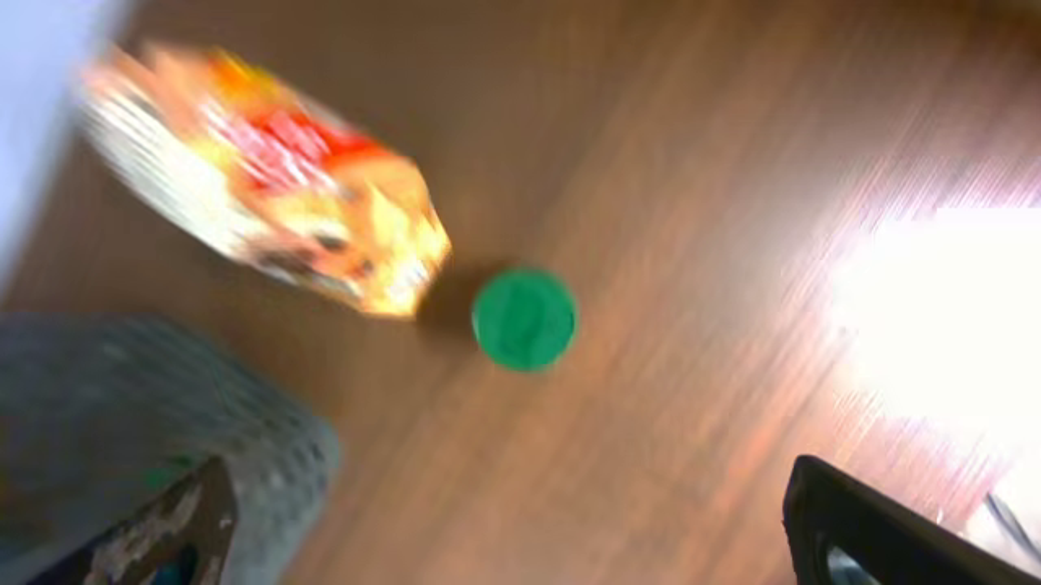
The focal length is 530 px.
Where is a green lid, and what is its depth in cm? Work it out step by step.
Pixel: (524, 317)
Endpoints: (470, 319), (576, 319)
Size in pixels = 576 - 470 = 106 px
Real size ≈ 6.7 cm
Depth = focal length * real size / size in pixels = 530 * 6.7 / 106 = 33.5 cm
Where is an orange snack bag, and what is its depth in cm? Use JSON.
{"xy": [267, 179], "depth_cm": 30.3}
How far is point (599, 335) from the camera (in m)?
0.411
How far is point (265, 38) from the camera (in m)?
0.437
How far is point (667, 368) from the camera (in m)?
0.405
